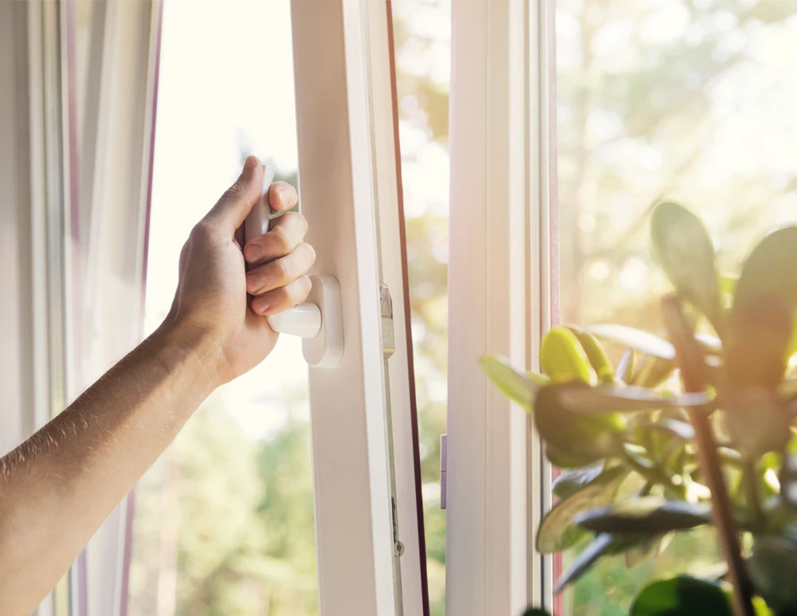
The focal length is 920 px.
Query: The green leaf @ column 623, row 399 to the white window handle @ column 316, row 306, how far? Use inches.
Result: Approximately 13.0 inches.
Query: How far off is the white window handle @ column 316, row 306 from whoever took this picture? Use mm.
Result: The white window handle @ column 316, row 306 sits about 672 millimeters away.
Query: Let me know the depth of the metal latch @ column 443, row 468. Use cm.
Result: I'd say 70.4 centimeters.
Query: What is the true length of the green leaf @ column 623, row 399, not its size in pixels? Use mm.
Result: around 63 millimeters
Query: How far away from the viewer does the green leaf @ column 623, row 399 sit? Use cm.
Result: It's 38.4 centimeters away.
